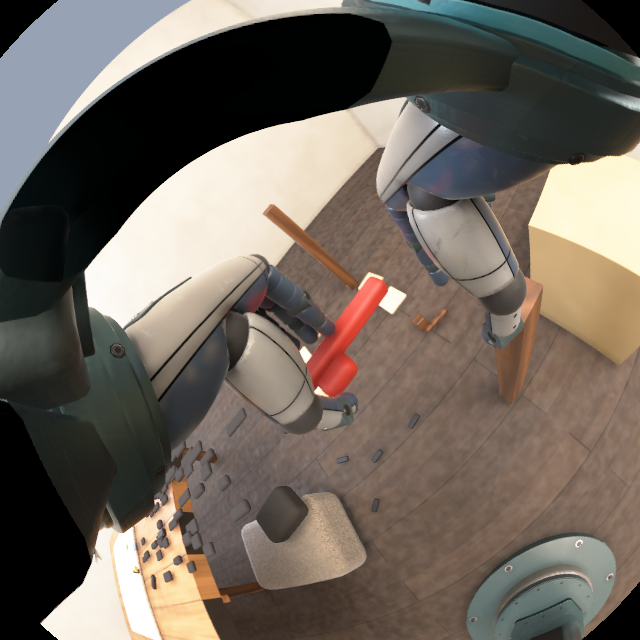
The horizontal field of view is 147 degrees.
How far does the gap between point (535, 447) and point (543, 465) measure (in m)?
0.074

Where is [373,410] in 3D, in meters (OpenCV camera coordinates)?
(0.231, 0.391, 1.011)

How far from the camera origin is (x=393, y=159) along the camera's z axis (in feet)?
0.213

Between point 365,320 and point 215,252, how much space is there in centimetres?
203.4

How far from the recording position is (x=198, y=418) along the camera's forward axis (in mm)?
62

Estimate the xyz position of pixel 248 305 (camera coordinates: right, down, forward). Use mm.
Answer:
(-28, -6, 95)

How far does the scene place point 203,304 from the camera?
73mm

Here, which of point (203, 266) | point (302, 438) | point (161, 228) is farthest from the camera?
point (203, 266)

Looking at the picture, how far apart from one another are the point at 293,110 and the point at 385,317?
48.08 inches

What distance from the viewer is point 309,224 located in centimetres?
219.4

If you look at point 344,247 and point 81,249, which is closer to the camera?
point 81,249

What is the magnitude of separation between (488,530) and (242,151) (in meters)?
2.624

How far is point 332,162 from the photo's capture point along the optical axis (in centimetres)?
199.3

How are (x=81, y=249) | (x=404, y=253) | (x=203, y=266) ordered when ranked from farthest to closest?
(x=203, y=266)
(x=404, y=253)
(x=81, y=249)

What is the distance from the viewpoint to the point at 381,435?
93.1cm

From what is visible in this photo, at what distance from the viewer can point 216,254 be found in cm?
193.1

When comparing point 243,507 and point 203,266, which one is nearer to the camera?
point 243,507

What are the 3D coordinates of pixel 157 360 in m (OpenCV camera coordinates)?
(-0.040, 0.010, 0.052)

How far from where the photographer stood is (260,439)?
1.374m

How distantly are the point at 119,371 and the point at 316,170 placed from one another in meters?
2.362

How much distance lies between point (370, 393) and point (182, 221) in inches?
71.78

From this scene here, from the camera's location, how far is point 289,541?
69.7cm

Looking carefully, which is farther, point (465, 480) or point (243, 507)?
point (465, 480)
